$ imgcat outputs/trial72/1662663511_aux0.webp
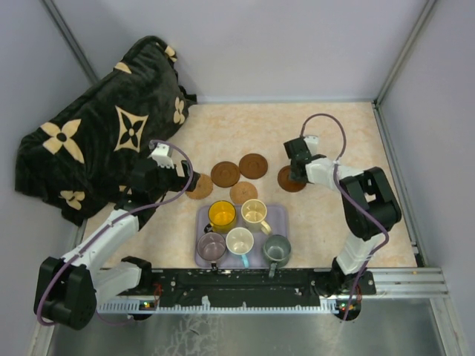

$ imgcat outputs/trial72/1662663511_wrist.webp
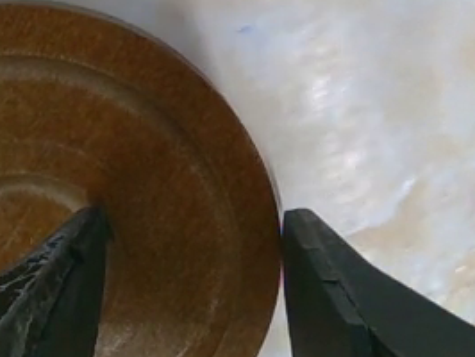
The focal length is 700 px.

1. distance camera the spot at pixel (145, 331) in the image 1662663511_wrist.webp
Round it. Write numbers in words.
Fifteen centimetres.
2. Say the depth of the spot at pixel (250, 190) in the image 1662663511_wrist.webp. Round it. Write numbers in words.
Fifteen centimetres.
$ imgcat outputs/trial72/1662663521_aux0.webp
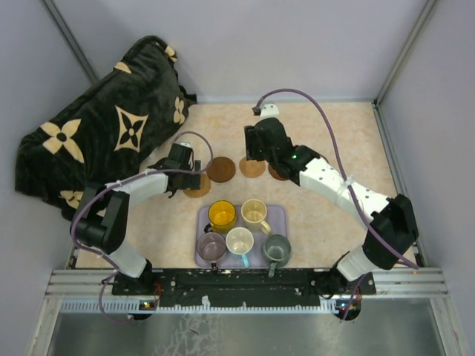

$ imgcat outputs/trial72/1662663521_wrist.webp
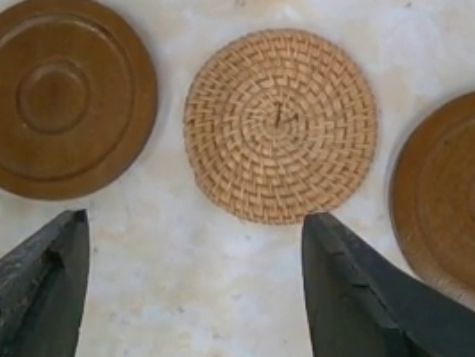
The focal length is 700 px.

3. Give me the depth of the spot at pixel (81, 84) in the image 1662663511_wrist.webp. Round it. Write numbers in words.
Fourteen centimetres.
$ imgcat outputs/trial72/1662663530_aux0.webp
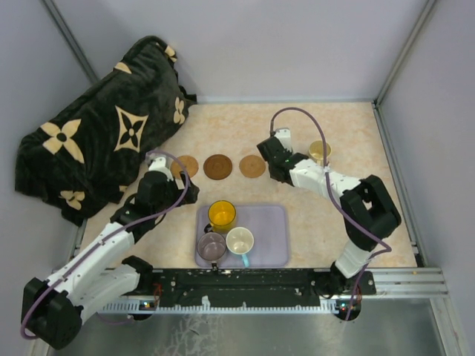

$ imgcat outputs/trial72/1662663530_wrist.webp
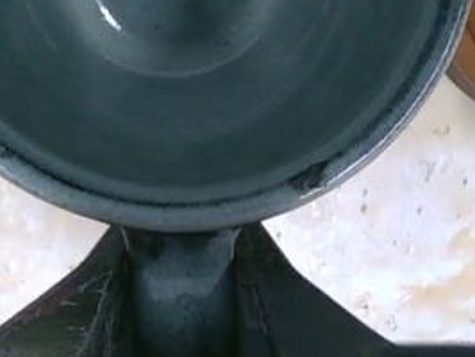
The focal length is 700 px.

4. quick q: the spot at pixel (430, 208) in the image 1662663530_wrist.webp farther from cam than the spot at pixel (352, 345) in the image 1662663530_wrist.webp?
Yes.
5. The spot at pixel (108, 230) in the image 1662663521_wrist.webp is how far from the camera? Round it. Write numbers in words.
Thirty-six centimetres.
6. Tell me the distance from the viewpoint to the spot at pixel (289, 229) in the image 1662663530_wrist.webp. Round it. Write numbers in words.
Twenty-three centimetres.
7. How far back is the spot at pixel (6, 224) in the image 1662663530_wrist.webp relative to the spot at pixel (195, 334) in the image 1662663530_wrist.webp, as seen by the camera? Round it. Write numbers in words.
Eleven centimetres.
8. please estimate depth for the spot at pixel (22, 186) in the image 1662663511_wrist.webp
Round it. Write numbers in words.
Fourteen centimetres.
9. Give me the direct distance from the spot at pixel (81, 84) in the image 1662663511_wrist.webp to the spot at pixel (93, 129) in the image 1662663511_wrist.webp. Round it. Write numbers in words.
One centimetre.
